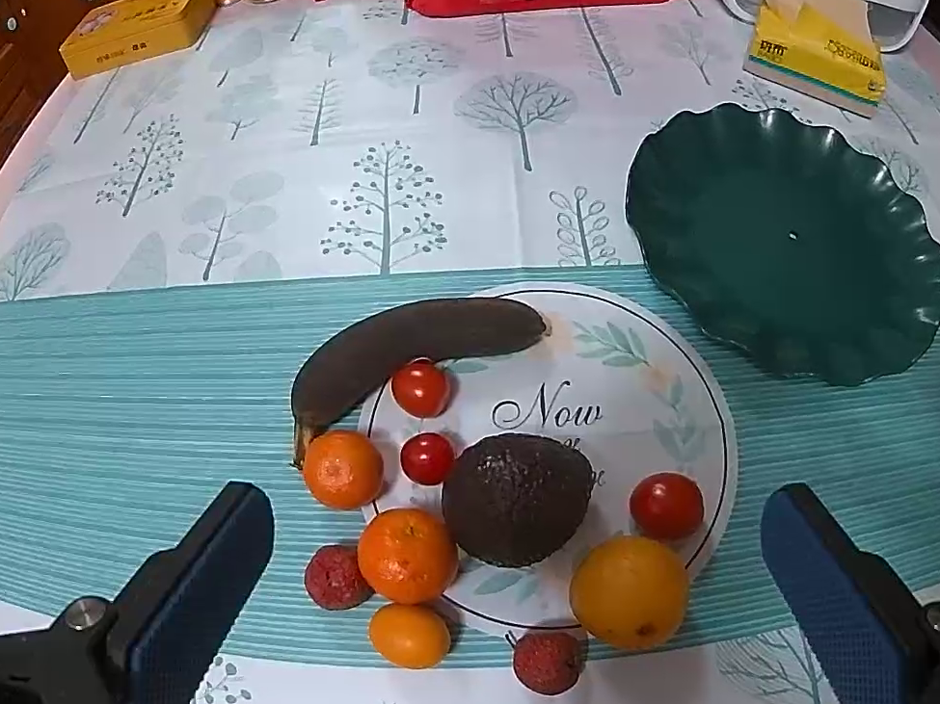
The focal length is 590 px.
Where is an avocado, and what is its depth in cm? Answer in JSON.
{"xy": [516, 493], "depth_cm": 23.6}
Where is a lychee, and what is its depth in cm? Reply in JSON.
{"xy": [334, 580], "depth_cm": 24.2}
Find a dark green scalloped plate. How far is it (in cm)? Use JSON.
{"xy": [790, 241], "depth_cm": 37.3}
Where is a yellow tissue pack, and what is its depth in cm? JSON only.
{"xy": [811, 40], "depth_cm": 44.2}
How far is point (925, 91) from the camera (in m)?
0.508
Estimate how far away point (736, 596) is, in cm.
25.9
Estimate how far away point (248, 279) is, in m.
0.360
